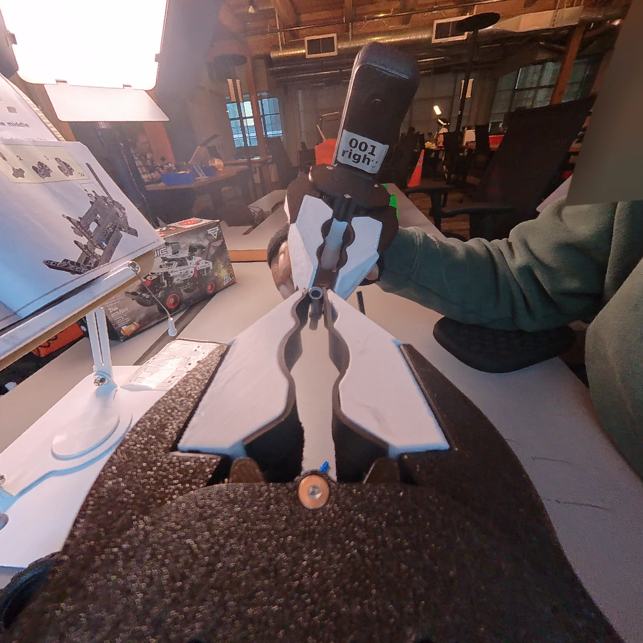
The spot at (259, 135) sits 195.1 in from the camera.
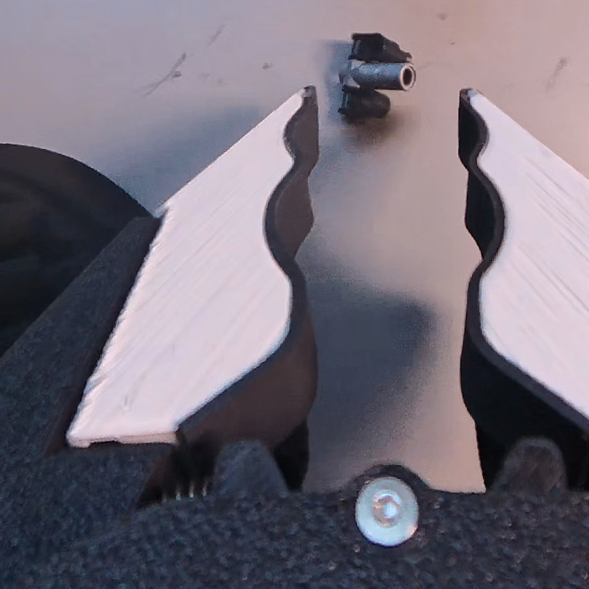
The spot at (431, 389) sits 6.5 in from the camera.
